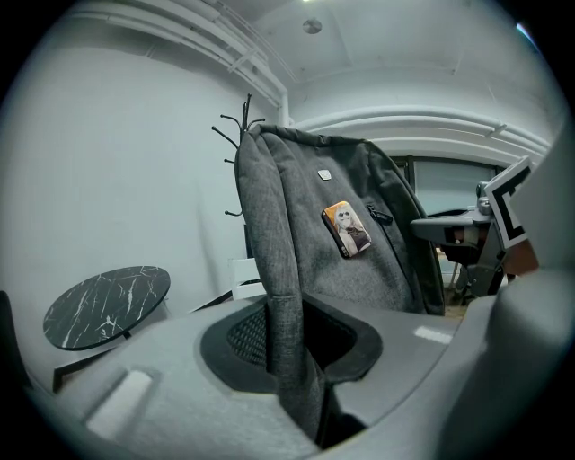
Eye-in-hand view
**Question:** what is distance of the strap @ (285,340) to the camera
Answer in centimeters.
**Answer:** 7.5

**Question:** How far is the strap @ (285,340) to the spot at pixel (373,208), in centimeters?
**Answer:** 19.4

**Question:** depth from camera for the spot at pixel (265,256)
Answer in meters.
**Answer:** 0.094

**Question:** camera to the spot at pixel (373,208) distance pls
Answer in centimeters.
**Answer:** 17.9

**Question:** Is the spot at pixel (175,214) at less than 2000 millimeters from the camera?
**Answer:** yep

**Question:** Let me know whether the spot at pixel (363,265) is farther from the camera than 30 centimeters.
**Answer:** nope

